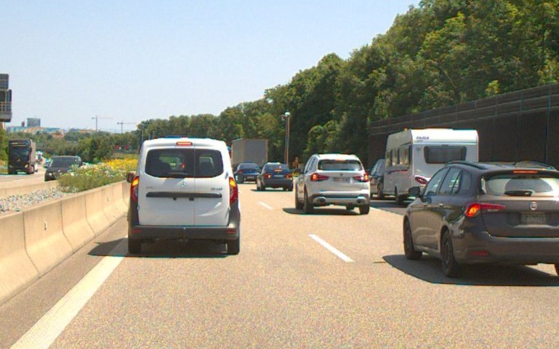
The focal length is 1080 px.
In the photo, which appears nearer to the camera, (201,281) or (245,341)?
(245,341)

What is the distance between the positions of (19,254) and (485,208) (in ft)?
18.5

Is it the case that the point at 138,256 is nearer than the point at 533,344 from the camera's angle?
No

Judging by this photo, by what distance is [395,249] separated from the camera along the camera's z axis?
706 inches

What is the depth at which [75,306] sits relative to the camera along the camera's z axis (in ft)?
34.9

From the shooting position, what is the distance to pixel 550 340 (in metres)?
9.25

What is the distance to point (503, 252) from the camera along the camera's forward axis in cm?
1318

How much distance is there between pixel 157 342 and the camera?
28.5 ft

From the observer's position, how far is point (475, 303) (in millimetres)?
11460

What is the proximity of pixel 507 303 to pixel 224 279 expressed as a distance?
3.52 metres

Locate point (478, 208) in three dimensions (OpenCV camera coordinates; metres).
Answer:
(2.46, 0.40, 13.51)

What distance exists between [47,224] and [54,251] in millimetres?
377

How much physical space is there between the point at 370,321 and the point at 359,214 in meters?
19.0

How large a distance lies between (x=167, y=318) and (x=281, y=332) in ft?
4.44

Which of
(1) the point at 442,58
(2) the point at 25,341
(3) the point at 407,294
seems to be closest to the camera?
(2) the point at 25,341

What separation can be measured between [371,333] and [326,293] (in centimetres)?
278

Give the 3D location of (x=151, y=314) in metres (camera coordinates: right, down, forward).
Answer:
(-1.21, 1.26, 10.19)

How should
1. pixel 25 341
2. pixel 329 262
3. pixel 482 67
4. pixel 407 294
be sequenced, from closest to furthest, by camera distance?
pixel 25 341
pixel 407 294
pixel 329 262
pixel 482 67

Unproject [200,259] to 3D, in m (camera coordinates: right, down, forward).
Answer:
(-1.16, 1.18, 15.78)

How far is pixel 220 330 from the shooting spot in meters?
9.42

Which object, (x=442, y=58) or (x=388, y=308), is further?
(x=442, y=58)

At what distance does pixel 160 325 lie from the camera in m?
9.58

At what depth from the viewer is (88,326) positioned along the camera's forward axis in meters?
9.45
